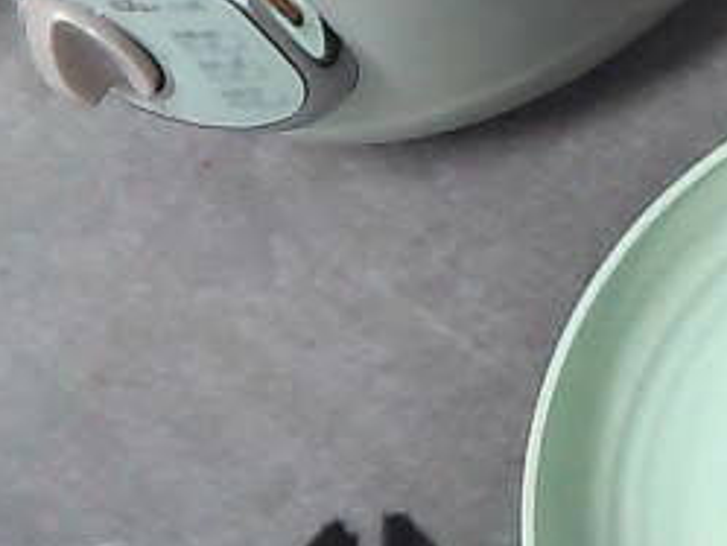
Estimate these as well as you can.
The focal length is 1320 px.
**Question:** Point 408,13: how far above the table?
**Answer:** Its height is 0.075 m.

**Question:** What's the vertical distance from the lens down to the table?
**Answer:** It's 0.301 m up.

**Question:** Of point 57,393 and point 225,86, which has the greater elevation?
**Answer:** Point 225,86 is higher.

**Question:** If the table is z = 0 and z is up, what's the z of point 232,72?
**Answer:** Its height is 0.077 m.

